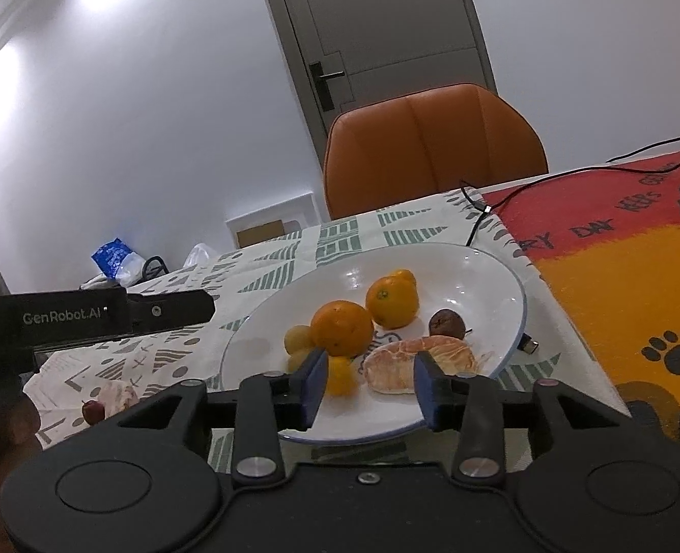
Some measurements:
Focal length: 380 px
Question: The surface at (331, 35) is how far from the camera? (in meters) No need to be exact. Answer in JSON.
Answer: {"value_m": 1.5}

Question: Checking: how far is the surface at (185, 167) from my camera right now? (in meters) No need to be exact. Answer in JSON.
Answer: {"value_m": 1.8}

Question: Looking at this photo, what's the depth of the surface at (181, 113)? (in meters) No need to be exact. Answer in JSON.
Answer: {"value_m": 1.7}

Question: The surface at (84, 176) closer than the surface at (647, 59)? Answer in JSON.
Answer: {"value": false}

Question: Has the surface at (124, 282) got more than 4m of space between it and the camera? Answer in JSON.
Answer: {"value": false}

Question: How far is the surface at (181, 113) to the surface at (647, 59)? (in meters) No need to be exact. Answer in JSON.
Answer: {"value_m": 1.9}

Question: distance from camera to the surface at (109, 45)? (in meters) No need to be exact. Answer in JSON.
Answer: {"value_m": 1.5}

